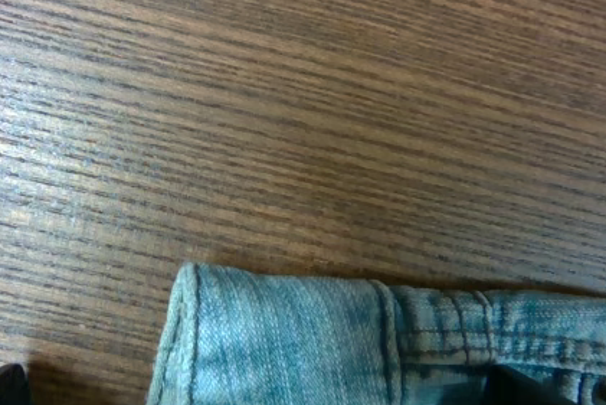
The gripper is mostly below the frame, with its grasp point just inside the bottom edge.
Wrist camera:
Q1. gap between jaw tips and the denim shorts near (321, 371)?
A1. roughly 1.4 centimetres

